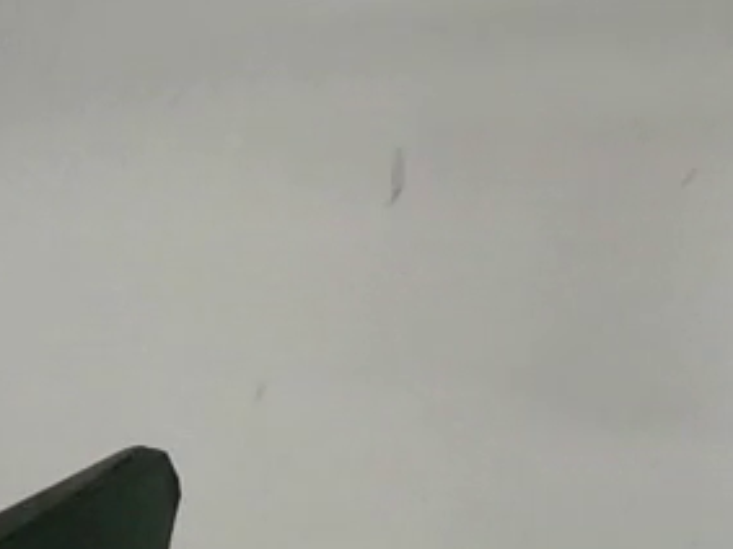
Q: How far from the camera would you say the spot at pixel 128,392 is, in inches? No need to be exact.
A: 16
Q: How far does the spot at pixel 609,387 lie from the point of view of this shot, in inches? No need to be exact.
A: 13
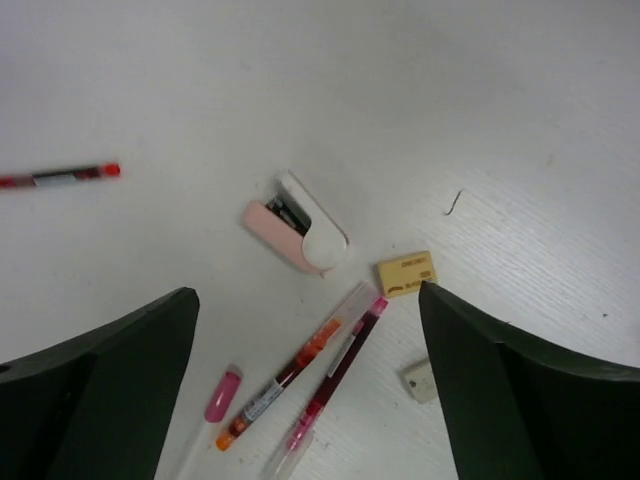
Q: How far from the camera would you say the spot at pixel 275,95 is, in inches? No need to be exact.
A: 10
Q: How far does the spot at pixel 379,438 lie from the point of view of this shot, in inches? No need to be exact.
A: 10
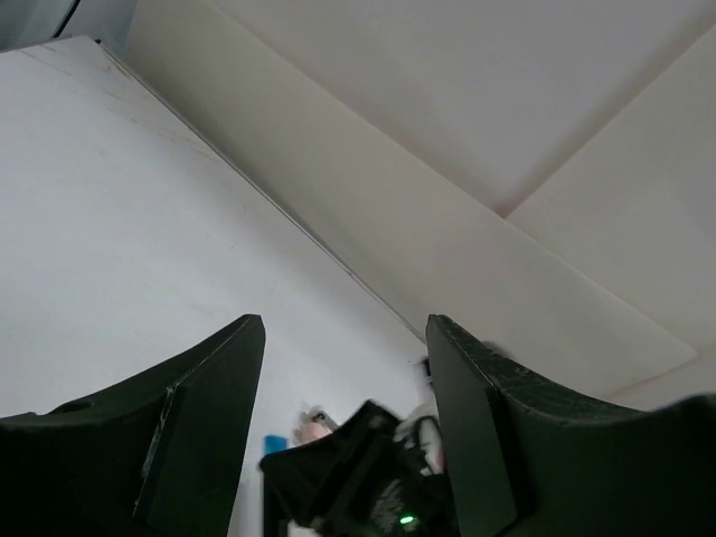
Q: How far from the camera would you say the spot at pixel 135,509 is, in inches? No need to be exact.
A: 3
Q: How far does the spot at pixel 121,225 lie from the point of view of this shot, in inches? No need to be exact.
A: 17
